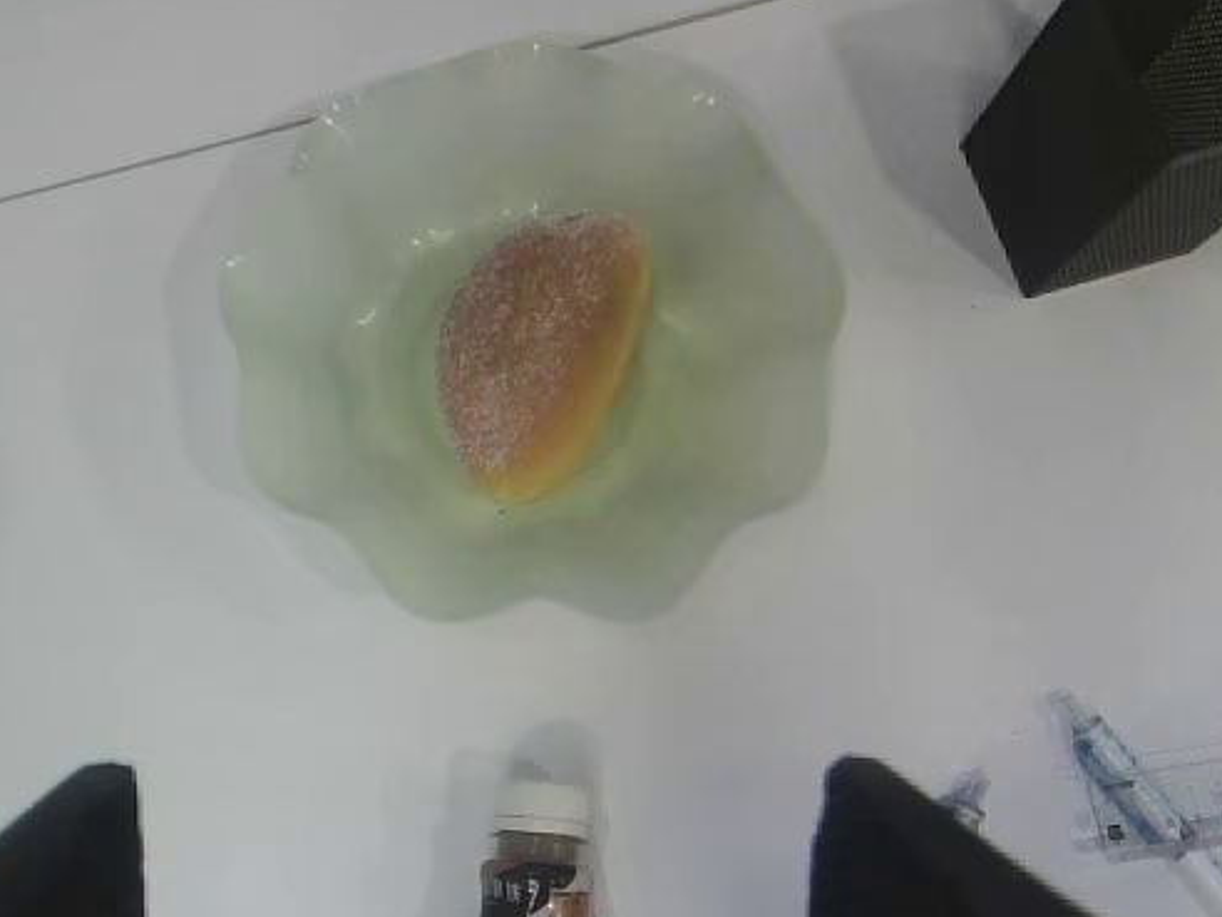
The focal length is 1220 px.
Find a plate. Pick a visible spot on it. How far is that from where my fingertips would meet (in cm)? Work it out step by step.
Where the fingertips would meet: pixel (479, 848), depth ≈ 12.0 cm
Plate: pixel (756, 443), depth ≈ 44.3 cm
Forward = object depth - fingertip depth = 44.3 - 12.0 = 32.3 cm
Right of the fingertips ≈ 10.6 cm
Down from the fingertips ≈ -6.2 cm
Straight-line distance = √(forward² + right² + down²) = √(32.3² + 10.6² + (-6.2)²) = 34.6 cm
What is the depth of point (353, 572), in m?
0.465
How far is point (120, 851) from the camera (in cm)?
11.0
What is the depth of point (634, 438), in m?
0.472
